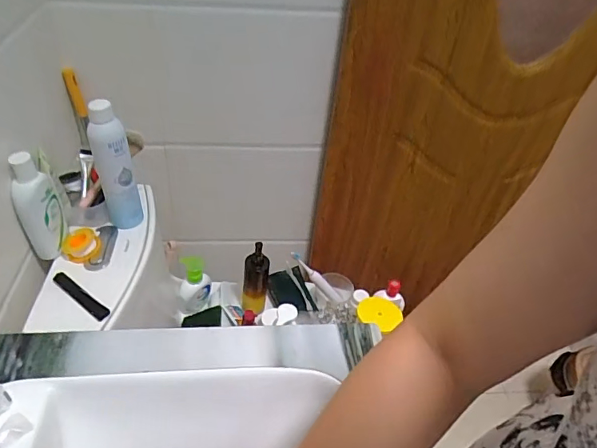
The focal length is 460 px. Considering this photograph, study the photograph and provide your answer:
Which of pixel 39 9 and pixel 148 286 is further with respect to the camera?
pixel 148 286

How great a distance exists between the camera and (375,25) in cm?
86.6

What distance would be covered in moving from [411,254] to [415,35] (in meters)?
0.646

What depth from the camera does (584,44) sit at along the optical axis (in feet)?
3.406

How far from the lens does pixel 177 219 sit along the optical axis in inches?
49.01

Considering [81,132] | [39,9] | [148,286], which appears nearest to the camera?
[39,9]

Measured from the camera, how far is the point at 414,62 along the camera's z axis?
37.95 inches

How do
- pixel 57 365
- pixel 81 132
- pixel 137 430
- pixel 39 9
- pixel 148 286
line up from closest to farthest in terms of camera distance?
pixel 137 430 < pixel 57 365 < pixel 39 9 < pixel 81 132 < pixel 148 286

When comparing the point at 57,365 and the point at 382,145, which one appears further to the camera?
the point at 382,145

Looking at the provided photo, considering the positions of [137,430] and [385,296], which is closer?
[137,430]

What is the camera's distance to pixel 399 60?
0.954m

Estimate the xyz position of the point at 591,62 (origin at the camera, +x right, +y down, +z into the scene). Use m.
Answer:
(0.654, -0.361, 1.066)

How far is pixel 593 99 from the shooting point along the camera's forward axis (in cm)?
23.1

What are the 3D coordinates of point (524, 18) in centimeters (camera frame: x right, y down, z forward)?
(46.6, -42.5, 97.8)

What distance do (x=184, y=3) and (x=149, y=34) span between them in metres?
0.090

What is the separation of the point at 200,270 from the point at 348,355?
571 mm

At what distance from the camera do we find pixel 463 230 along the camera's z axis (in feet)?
4.237

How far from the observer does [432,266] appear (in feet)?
4.583

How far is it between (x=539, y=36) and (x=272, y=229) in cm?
78.4

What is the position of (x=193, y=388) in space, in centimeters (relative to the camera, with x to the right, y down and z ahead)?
(-10.3, 16.1, 44.6)

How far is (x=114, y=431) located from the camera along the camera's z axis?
42.6 cm

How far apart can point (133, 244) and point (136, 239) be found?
0.040 feet

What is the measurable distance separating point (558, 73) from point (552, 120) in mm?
118
